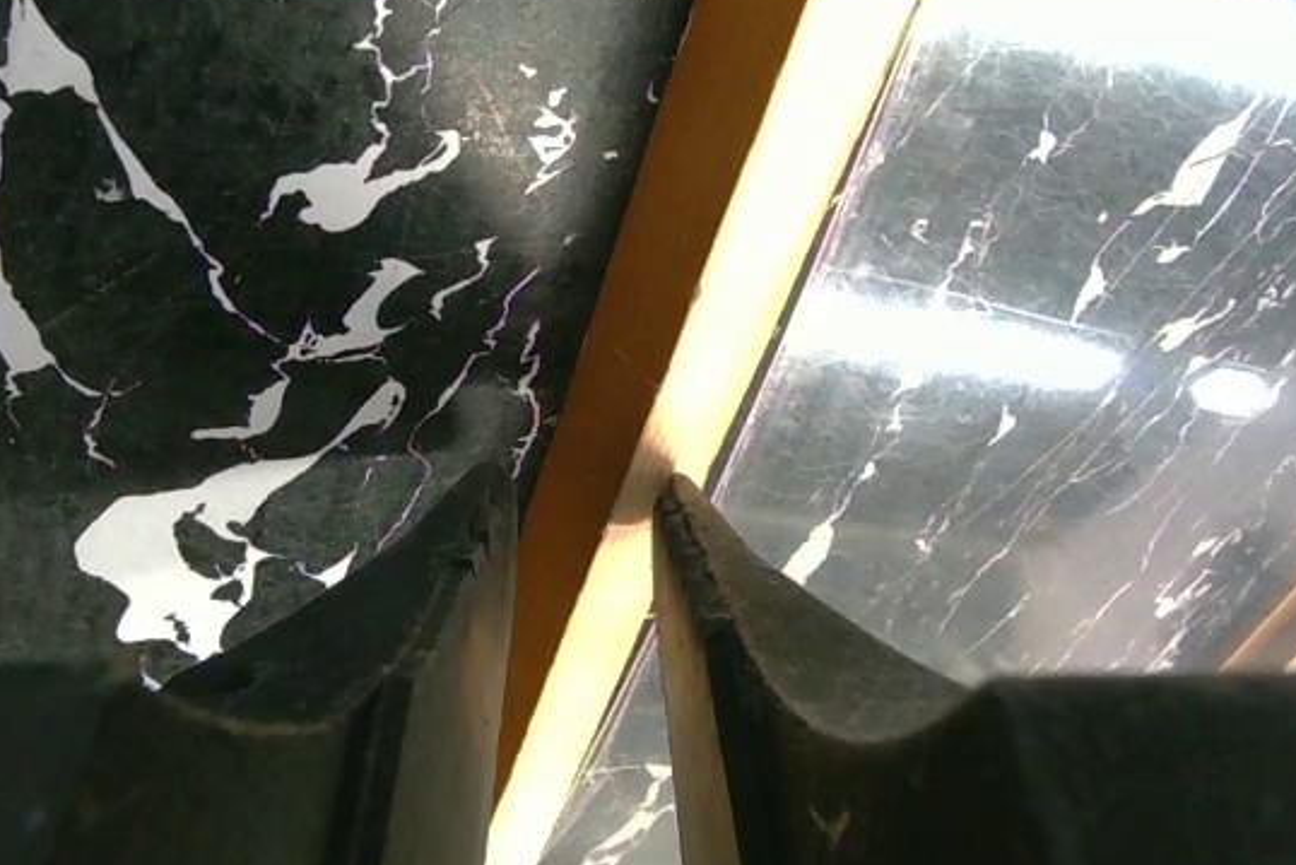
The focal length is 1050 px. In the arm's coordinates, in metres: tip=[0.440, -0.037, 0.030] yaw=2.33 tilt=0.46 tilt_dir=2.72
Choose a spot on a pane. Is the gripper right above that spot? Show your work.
Pane: at (1234, 191)
Spot straight below the gripper: (577, 481)
Offset right in the picture ~ 0.145 m
Offset up in the picture ~ 0.006 m
Picture right, in the arm's axes = (cos(yaw), sin(yaw)) = (cos(2.33), sin(2.33)) = (-0.688, 0.725)
Picture up, in the arm's axes = (-sin(yaw), cos(yaw)) = (-0.725, -0.688)
Move = offset right * picture right + offset up * picture up = 0.145 * (-0.688, 0.725) + 0.006 * (-0.725, -0.688) = (-0.104, 0.101) m
Target = tip + move = (0.440, -0.037) + (-0.104, 0.101) = (0.336, 0.064) m
Distance to move = sqrt((-0.104)**2 + 0.101**2) = 0.145 m
Lined up (within 0.02 m)? 0.145 >= 0.02, so no
